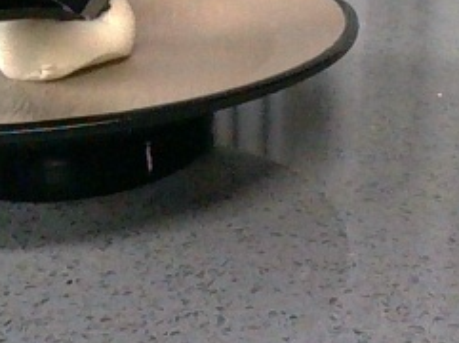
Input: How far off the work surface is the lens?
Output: 11.5cm
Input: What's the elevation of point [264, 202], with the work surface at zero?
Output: 0.0cm
